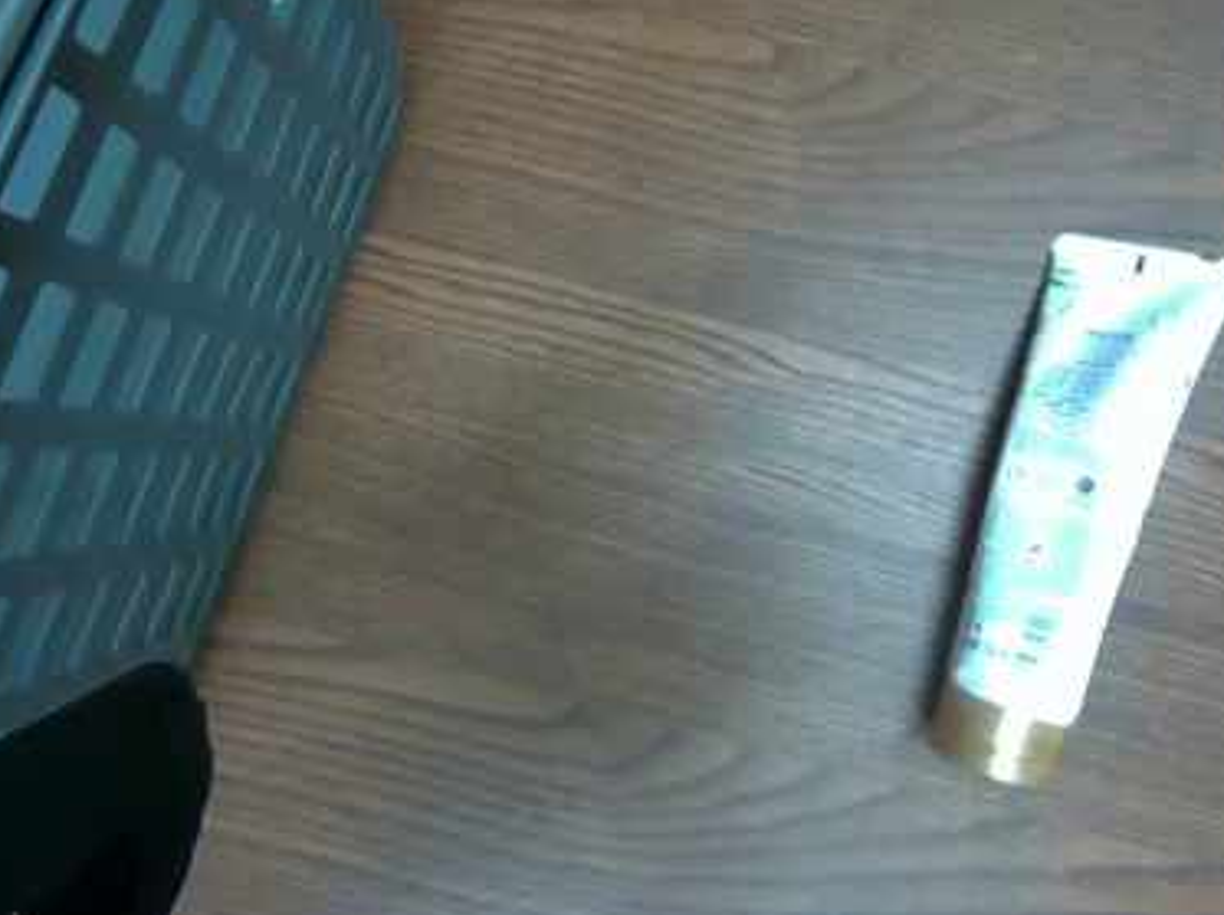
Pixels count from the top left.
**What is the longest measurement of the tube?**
roughly 216mm

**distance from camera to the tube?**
roughly 424mm

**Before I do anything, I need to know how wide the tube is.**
roughly 55mm

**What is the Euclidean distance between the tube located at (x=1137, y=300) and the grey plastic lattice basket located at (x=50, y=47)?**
roughly 366mm

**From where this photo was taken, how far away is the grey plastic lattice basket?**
roughly 190mm

